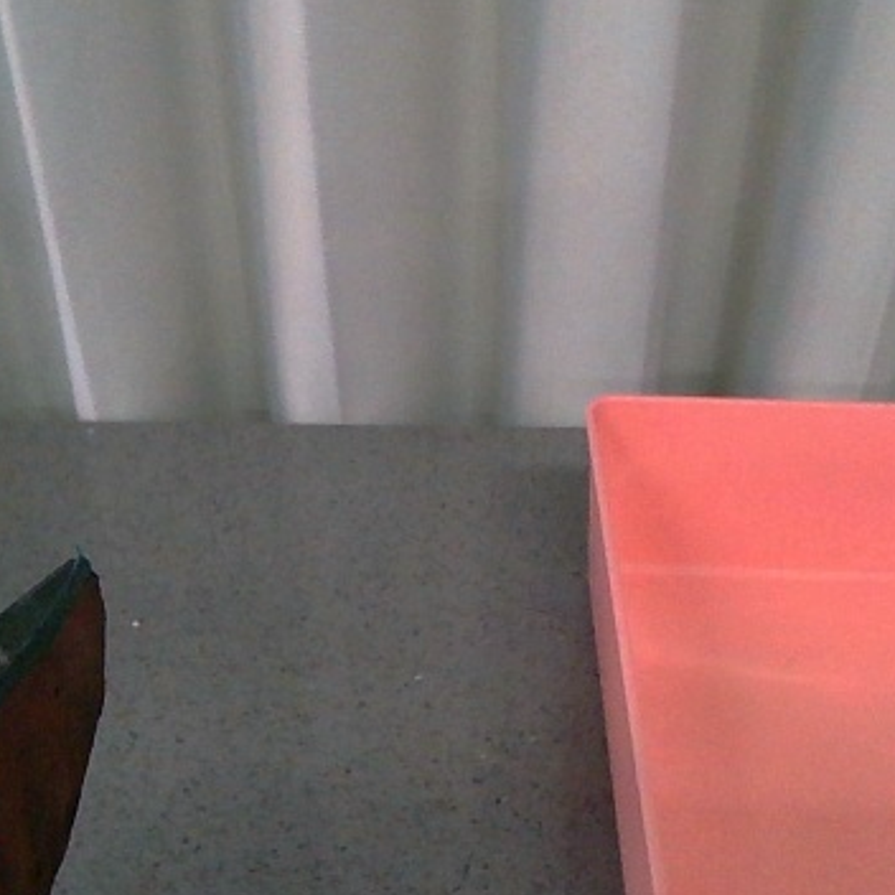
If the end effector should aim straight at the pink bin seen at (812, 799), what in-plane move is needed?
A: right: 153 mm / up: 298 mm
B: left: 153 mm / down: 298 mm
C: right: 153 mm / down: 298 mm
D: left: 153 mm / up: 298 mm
C

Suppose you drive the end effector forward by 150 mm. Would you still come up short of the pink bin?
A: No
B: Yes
B

